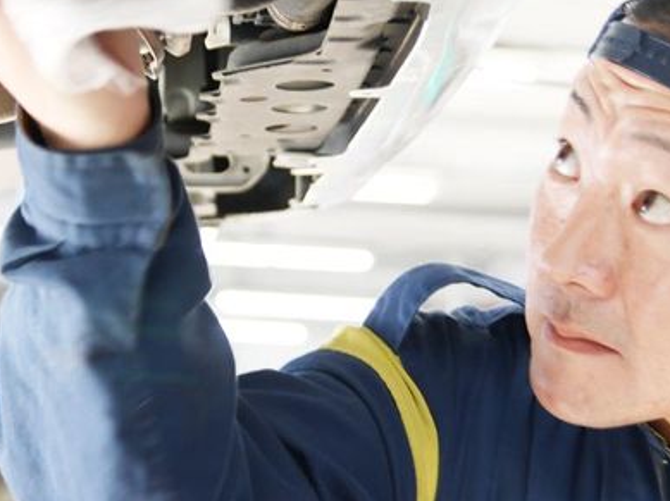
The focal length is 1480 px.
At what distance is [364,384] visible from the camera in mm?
1425

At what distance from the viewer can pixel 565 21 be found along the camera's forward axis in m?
5.99

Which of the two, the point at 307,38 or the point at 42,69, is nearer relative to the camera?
the point at 42,69

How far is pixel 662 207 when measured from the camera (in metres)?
1.39

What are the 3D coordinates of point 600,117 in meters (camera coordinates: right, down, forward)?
(0.26, -0.13, 1.45)

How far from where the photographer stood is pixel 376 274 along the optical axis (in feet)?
34.8

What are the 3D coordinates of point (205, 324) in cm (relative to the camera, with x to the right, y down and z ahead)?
(-9, 5, 108)

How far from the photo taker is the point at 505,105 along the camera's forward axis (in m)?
7.21

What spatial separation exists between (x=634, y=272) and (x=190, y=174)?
2.72 ft

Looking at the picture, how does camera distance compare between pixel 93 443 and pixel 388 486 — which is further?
pixel 388 486

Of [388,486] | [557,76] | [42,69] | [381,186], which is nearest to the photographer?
[42,69]

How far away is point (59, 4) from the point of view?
37.9 inches

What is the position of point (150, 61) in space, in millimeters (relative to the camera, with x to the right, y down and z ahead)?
(-182, -187, 1469)

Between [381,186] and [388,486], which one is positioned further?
[381,186]

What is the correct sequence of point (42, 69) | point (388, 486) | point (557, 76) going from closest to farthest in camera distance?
point (42, 69) → point (388, 486) → point (557, 76)

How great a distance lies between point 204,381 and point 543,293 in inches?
18.1

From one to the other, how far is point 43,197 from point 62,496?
227 mm

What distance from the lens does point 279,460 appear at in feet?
4.10

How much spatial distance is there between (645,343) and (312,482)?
0.34 m

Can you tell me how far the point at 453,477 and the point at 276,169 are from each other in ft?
2.60

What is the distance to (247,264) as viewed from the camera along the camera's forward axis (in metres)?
9.85

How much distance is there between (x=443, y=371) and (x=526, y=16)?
451cm

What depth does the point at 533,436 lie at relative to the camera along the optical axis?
1.55m
